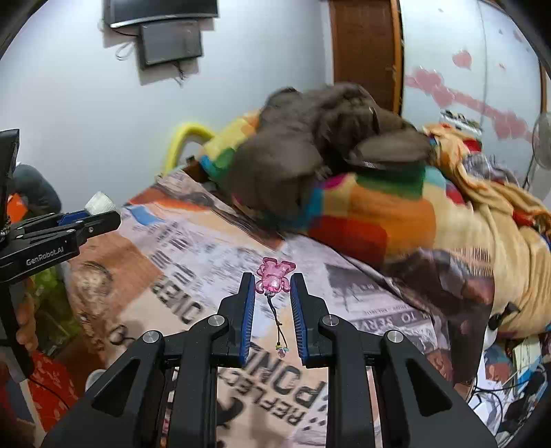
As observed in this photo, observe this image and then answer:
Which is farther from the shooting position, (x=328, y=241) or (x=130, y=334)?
(x=328, y=241)

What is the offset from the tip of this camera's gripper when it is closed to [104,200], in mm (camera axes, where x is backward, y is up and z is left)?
(-28, 63, 158)

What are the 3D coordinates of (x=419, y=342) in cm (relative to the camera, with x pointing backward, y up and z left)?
(-21.6, -16.5, -21.9)

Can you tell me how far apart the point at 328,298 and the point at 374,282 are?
0.303 ft

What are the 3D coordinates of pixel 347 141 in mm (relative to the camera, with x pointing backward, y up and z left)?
(-418, 190, -174)

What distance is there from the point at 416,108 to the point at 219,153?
1716 millimetres

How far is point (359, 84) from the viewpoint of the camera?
77.13 inches

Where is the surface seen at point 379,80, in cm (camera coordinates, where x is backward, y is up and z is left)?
(-175.8, 170.5, -127.7)

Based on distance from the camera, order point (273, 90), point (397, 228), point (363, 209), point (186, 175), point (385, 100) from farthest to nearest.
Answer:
point (385, 100) → point (273, 90) → point (186, 175) → point (363, 209) → point (397, 228)

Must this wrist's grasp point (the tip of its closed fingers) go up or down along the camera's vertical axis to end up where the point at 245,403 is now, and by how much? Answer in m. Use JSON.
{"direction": "down", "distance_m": 0.179}

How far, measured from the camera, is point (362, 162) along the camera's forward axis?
390mm

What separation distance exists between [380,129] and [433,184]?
17.6 centimetres

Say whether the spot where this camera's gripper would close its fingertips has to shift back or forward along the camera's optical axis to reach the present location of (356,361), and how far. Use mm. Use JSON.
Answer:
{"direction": "back", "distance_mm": 77}

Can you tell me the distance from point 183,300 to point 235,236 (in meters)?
0.168

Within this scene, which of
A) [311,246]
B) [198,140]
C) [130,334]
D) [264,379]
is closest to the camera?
[264,379]

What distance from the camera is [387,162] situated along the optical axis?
361 mm

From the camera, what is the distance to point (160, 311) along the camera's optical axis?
11.93 inches

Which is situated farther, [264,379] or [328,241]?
[328,241]

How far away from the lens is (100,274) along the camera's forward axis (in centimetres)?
35.1

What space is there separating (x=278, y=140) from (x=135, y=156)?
41.95 inches

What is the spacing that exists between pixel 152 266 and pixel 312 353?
1.333ft

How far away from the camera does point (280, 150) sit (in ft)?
1.164

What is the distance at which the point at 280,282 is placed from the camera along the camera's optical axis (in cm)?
12.8

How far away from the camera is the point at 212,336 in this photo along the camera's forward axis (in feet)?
0.223

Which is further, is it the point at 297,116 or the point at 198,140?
the point at 198,140

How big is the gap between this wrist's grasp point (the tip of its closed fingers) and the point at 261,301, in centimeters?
19.5

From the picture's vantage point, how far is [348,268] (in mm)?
350
